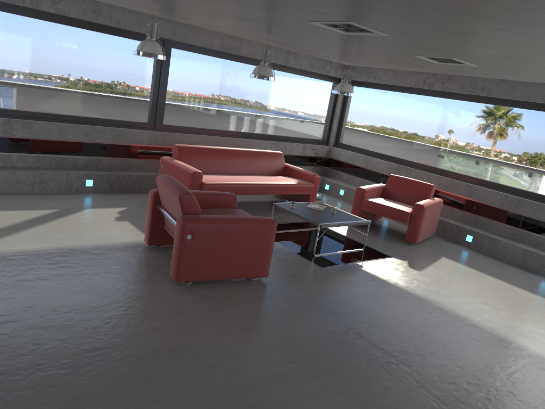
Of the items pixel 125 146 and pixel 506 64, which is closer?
pixel 506 64

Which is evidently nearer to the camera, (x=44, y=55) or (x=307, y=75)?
(x=44, y=55)

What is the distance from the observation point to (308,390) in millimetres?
3244

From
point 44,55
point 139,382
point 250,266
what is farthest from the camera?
point 44,55

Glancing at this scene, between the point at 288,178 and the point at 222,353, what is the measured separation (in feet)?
16.9

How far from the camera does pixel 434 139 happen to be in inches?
349

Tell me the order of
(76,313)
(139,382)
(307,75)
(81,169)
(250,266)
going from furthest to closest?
(307,75)
(81,169)
(250,266)
(76,313)
(139,382)

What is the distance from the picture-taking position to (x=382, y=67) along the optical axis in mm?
8054

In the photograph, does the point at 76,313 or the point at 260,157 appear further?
the point at 260,157

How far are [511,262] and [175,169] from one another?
210 inches

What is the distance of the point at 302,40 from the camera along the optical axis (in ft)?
20.3

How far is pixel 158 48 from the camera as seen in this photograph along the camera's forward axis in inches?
227

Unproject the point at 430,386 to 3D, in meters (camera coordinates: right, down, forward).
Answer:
(1.19, 1.37, 3.55)

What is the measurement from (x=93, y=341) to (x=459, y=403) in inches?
105

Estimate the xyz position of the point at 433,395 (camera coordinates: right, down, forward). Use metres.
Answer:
(1.18, 1.39, 3.45)

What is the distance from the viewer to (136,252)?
5156 mm

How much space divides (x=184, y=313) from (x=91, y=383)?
1.15m

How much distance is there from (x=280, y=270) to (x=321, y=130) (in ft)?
19.0

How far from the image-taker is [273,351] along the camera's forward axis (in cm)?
365

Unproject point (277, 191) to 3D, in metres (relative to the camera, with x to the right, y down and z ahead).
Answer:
(0.08, -0.20, 7.67)

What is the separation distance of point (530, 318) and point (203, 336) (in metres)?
3.74

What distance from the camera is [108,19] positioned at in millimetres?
6909

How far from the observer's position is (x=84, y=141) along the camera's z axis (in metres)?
7.19
